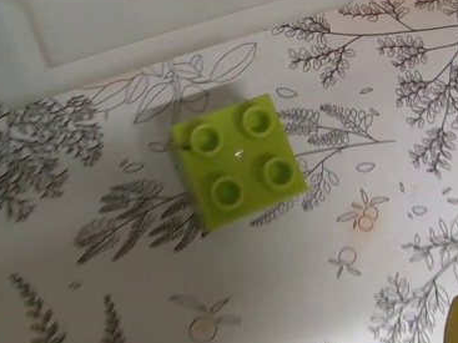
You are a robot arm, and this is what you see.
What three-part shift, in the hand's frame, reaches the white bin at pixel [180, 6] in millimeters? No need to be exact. 9 mm to the left, then 48 mm up, then 61 mm forward
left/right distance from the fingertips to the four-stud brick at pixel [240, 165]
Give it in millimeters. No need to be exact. 7 mm to the right
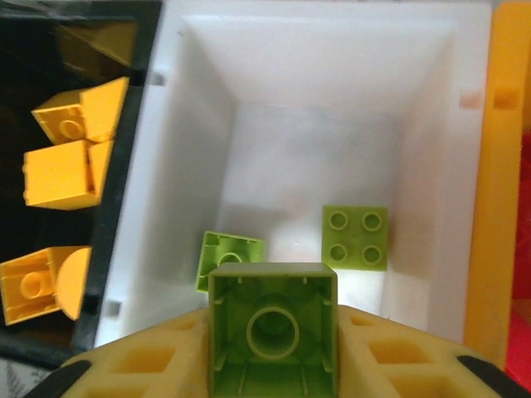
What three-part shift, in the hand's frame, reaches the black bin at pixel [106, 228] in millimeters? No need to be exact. 62 mm to the left, then 10 mm up, then 37 mm forward
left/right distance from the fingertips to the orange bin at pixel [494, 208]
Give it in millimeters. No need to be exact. 68 mm to the right
